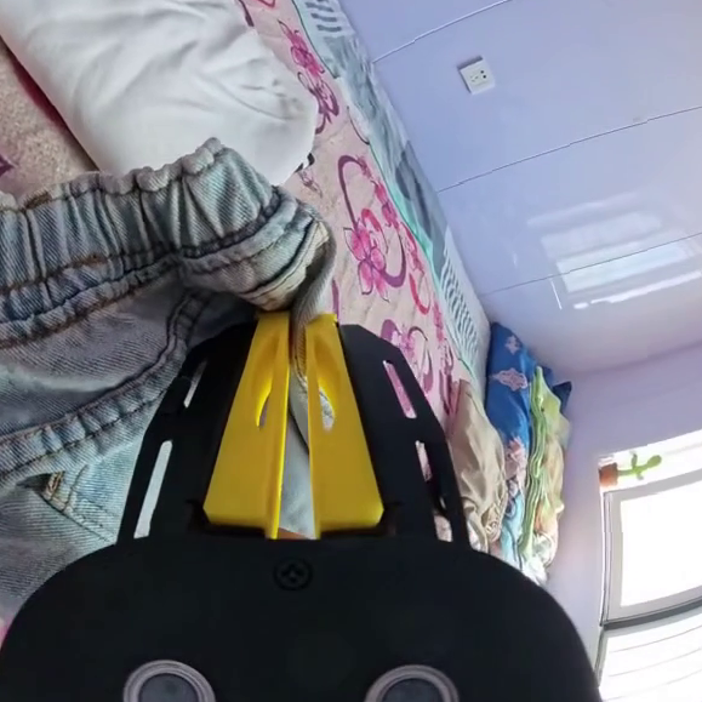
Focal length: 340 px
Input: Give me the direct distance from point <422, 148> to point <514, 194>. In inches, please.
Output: around 18.8 inches
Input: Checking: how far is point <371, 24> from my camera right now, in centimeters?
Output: around 95.8 centimeters
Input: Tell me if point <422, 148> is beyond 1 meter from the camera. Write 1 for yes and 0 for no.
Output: 1
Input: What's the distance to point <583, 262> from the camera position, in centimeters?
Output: around 152.2 centimeters
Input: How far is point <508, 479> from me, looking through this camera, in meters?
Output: around 1.188 meters
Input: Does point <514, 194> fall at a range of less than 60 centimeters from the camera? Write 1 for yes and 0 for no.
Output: 0
